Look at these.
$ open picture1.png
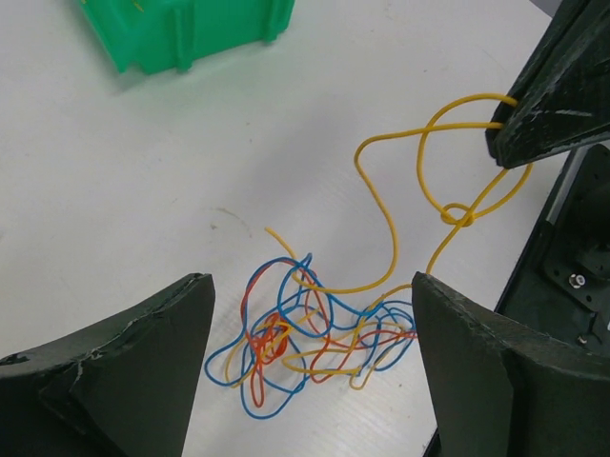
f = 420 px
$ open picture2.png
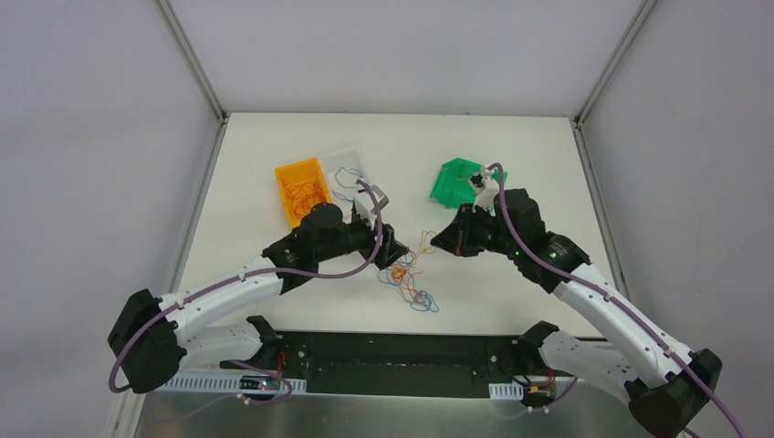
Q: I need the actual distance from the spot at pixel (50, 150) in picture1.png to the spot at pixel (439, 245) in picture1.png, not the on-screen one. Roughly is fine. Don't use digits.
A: thirty-two centimetres
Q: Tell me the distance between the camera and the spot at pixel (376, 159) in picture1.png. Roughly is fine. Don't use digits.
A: thirty-eight centimetres
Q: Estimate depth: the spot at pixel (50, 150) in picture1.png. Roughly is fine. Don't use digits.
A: thirty-one centimetres
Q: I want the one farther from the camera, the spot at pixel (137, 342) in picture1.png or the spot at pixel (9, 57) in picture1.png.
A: the spot at pixel (9, 57) in picture1.png
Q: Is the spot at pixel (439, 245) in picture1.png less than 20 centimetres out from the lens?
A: no
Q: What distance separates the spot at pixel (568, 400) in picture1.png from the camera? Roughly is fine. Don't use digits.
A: six centimetres
